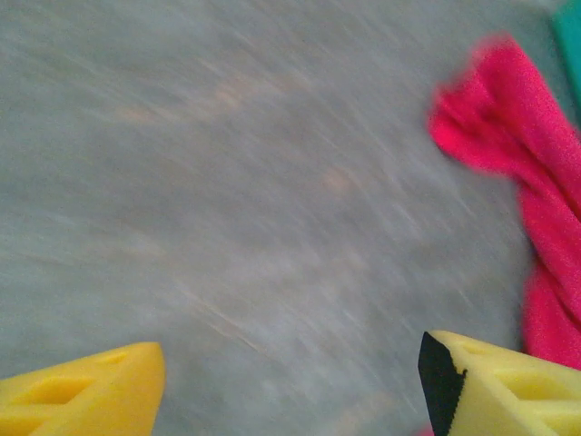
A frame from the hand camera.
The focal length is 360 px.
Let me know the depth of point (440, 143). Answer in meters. Approximately 0.359 meters.
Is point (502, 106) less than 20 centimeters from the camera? no
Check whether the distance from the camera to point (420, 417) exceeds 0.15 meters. yes
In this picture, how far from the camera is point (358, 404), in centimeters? The depth is 24.5 centimeters.
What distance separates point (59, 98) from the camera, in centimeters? Approximately 23.9 centimeters.
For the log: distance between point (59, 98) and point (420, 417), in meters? I get 0.339 meters.
